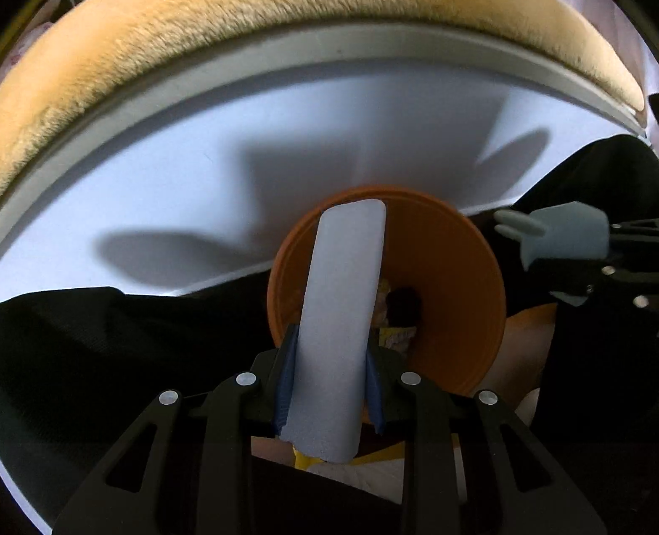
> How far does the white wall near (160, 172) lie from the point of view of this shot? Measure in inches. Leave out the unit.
6
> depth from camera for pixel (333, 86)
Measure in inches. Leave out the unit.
5
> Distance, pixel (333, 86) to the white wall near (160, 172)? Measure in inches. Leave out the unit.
5
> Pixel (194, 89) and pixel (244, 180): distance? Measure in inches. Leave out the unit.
5
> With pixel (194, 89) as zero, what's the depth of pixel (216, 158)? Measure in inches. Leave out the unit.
3
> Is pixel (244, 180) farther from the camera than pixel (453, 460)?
Yes
